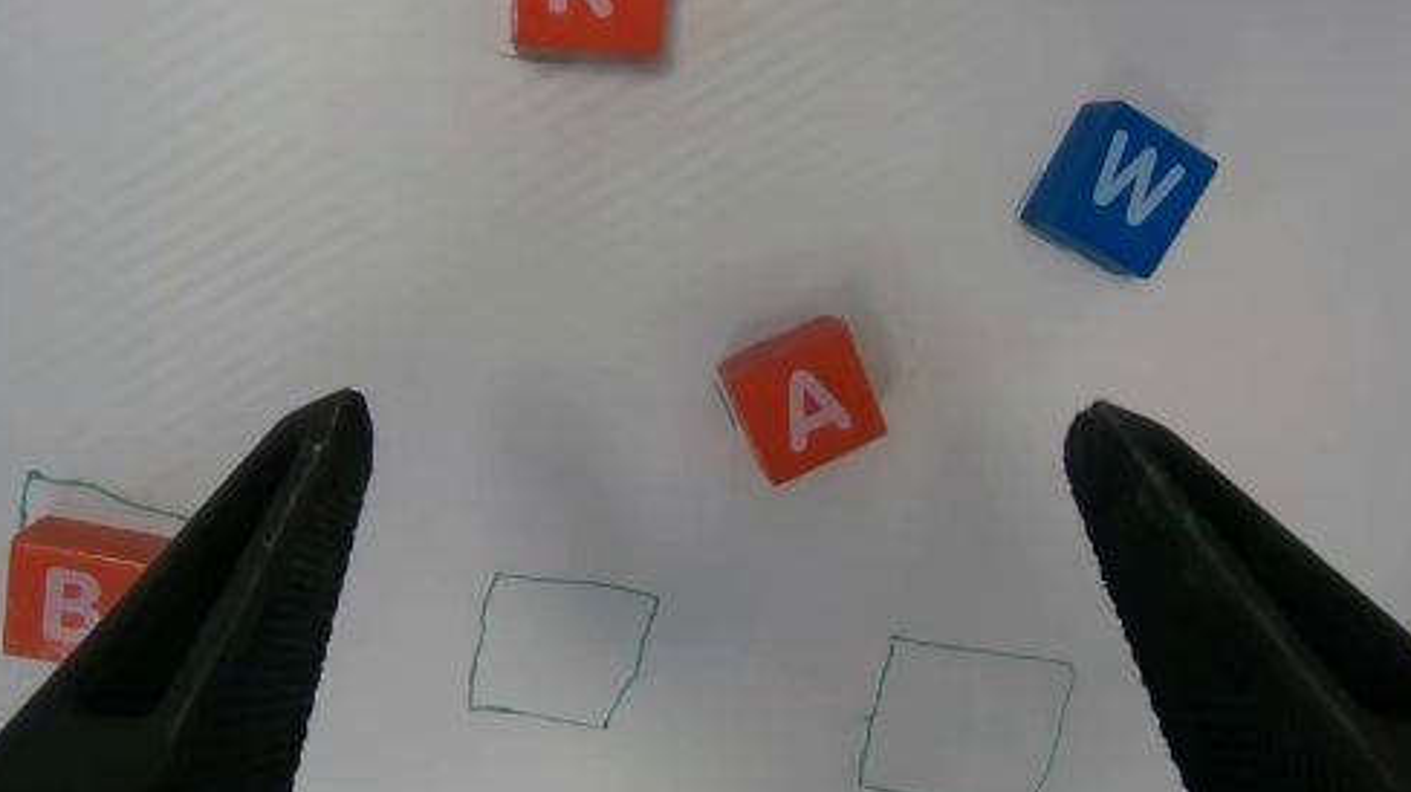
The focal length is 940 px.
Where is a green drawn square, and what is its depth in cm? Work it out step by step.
Pixel: (614, 643)
Opposite edges: (482, 637), (639, 662)
Size in the image = sqrt((639 - 482)^2 + (662 - 637)^2) = 159 px
Actual size ≈ 4.1 cm
Distance = focal length * actual size / size in the image = 940 * 4.1 / 159 = 24.2 cm
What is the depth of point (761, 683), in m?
0.250
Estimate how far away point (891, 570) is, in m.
0.245
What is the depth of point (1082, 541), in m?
0.249
